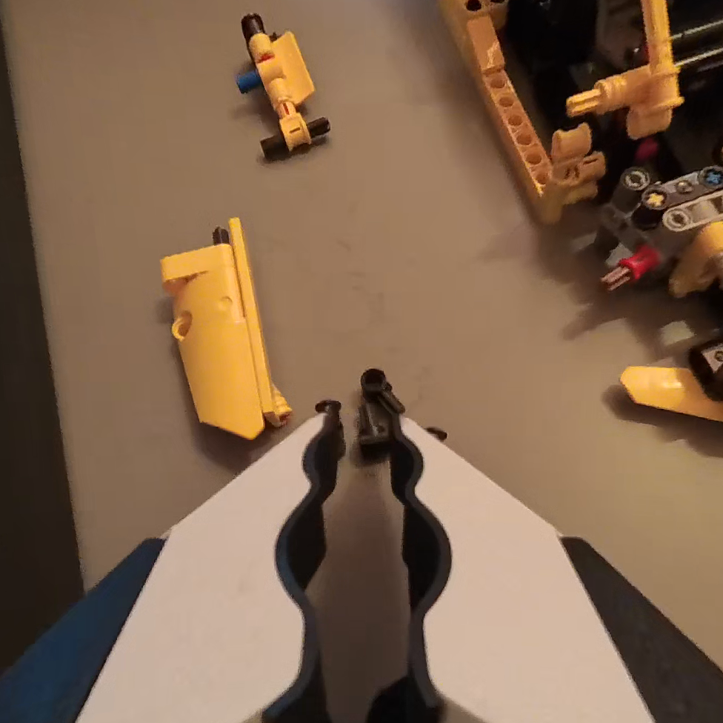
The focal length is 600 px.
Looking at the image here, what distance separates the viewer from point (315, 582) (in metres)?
0.152

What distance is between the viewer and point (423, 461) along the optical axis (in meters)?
0.113

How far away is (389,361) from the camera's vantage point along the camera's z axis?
0.182 metres

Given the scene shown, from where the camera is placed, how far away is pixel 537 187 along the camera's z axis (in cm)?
19.5

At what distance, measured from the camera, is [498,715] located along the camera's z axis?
0.061 metres

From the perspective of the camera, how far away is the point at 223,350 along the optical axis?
0.563ft

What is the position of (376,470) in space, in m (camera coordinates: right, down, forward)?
(0.005, 0.032, 0.166)

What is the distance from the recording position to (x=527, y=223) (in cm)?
20.0

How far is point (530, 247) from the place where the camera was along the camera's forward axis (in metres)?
0.195

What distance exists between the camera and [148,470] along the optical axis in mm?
172

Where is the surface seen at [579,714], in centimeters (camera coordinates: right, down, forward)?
(2.5, 4.0, 6.1)
